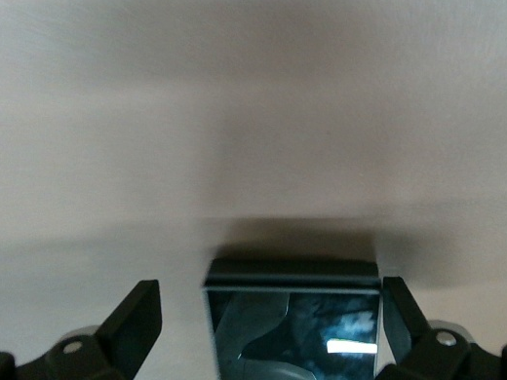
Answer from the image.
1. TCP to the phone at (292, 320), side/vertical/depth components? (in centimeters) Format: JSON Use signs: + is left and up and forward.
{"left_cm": -0.9, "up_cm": -1.0, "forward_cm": -1.1}
